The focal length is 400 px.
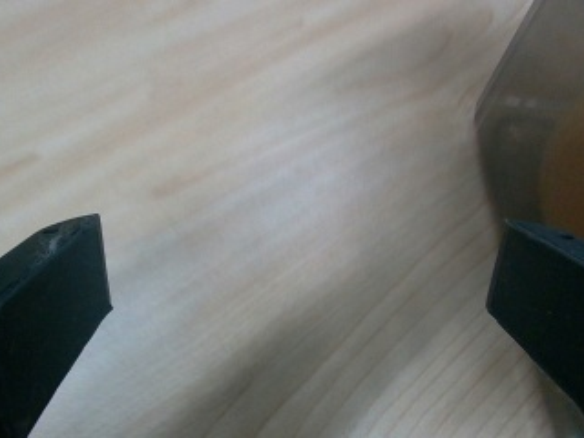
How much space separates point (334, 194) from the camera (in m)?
0.194

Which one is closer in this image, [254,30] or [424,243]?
[424,243]

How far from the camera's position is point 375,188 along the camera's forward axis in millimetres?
198

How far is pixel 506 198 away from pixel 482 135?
3.9cm

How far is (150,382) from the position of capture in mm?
145

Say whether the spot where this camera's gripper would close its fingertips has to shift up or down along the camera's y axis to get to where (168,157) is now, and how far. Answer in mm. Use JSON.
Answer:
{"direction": "up", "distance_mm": 38}

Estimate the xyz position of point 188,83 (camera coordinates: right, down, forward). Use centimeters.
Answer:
(-5.8, -7.6, 21.8)

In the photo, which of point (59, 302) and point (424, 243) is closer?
point (59, 302)

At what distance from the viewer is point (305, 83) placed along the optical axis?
0.228 meters

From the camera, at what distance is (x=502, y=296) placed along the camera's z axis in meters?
0.089

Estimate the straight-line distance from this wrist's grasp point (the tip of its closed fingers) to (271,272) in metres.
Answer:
0.060

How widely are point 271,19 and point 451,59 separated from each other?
0.115m

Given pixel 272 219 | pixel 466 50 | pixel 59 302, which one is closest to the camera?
pixel 59 302

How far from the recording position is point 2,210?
0.169 m

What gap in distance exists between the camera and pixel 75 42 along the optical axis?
0.224 metres

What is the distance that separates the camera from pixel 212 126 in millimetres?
205

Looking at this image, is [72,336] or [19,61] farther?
[19,61]

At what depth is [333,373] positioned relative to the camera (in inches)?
6.09

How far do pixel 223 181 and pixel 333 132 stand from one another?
6.5cm

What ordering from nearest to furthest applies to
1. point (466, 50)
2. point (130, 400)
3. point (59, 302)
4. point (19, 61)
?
1. point (59, 302)
2. point (130, 400)
3. point (19, 61)
4. point (466, 50)

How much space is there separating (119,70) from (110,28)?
38 millimetres

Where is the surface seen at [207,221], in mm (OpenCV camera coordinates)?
(-39, 1, 179)

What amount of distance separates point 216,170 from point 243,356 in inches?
3.50

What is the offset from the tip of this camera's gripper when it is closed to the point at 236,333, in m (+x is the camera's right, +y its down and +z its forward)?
(-0.023, 0.038, 0.043)

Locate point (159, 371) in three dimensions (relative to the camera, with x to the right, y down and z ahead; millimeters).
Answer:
(-51, 58, 147)

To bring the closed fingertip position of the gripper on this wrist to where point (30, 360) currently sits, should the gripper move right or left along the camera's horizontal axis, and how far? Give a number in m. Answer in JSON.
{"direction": "left", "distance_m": 0.044}

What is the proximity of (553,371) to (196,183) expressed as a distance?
0.499 feet
